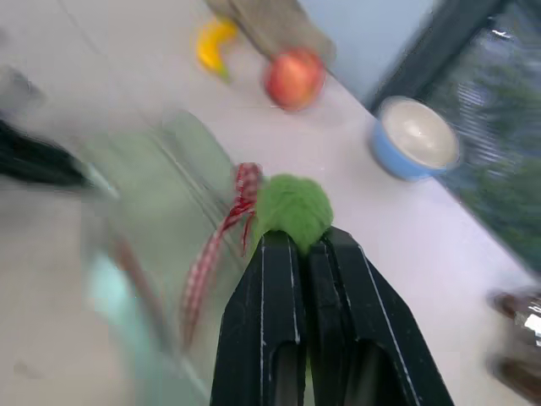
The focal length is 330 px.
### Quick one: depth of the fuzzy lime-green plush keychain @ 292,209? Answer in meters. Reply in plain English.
Along the camera's viewing axis, the fuzzy lime-green plush keychain @ 292,209 is 0.090 m out.

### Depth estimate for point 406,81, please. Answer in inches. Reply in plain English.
Relative to the camera, point 406,81 sits at a depth of 26.8 in.

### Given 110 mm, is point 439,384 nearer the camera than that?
Yes.

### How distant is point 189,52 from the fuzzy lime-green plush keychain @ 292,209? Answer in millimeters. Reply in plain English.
The real-world distance between the fuzzy lime-green plush keychain @ 292,209 and point 189,52 is approximately 495 mm.

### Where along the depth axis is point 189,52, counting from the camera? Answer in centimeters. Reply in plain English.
From where the picture was taken, point 189,52 is about 51.0 cm away.

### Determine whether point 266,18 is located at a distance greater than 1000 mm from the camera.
No.

